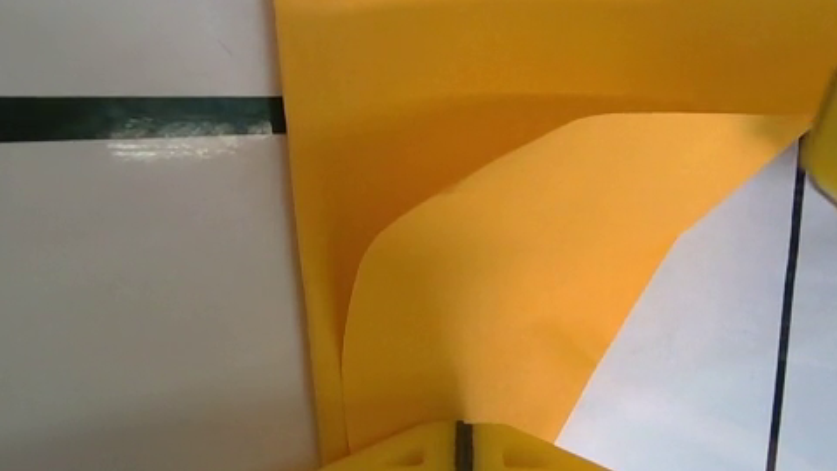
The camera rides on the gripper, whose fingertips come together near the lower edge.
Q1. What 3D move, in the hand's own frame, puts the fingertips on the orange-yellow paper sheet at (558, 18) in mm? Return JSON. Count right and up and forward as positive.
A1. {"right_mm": 13, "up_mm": 53, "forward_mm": 30}

